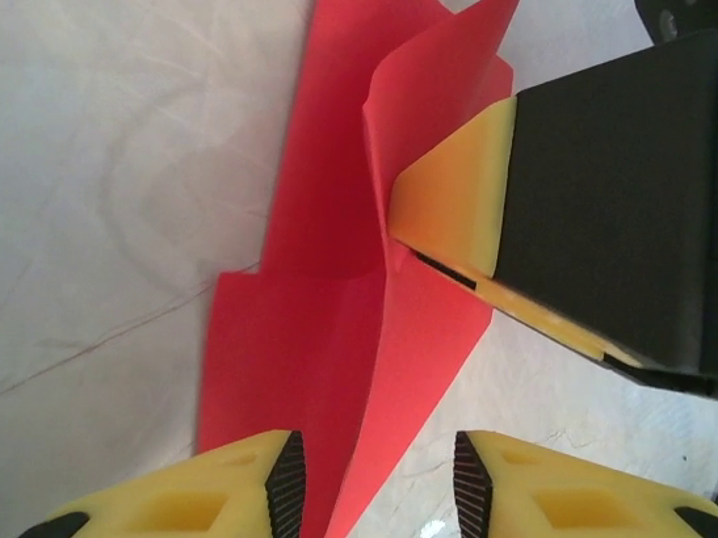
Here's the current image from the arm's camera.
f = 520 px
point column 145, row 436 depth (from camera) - 3.9 inches.
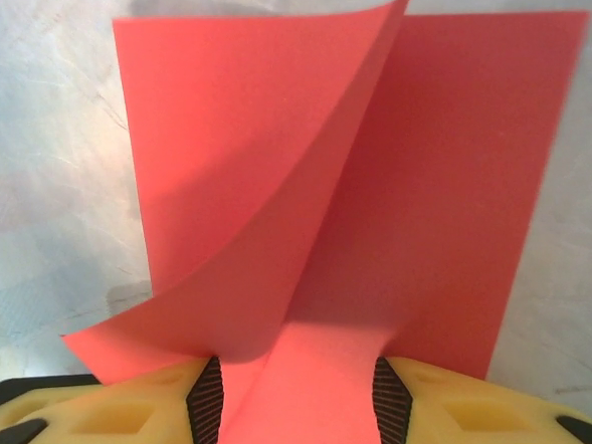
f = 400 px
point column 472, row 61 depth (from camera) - 2.4 inches.
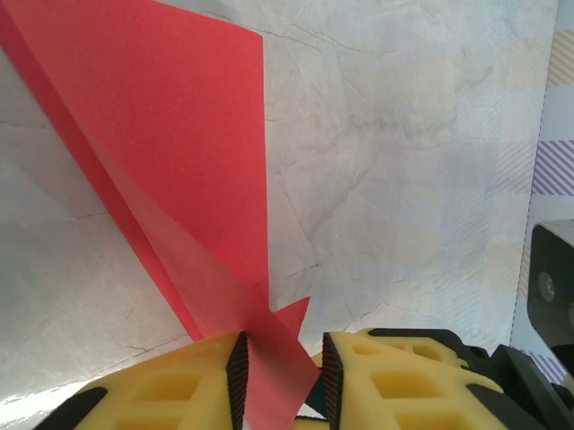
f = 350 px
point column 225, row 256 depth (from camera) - 5.8 inches.
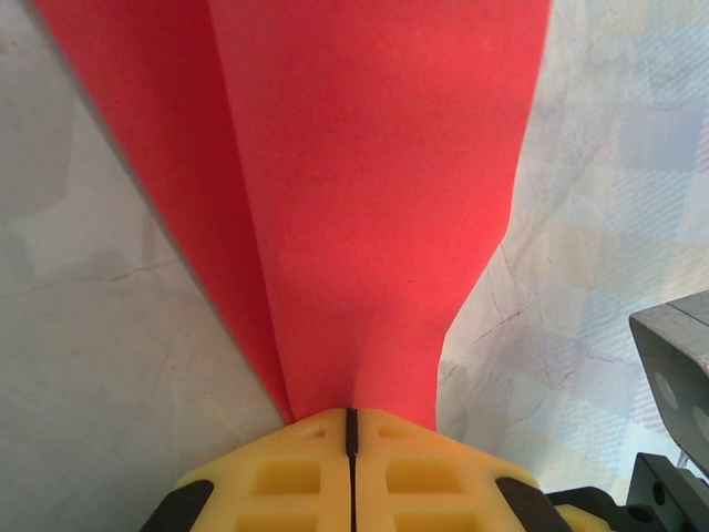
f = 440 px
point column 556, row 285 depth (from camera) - 6.1 inches.
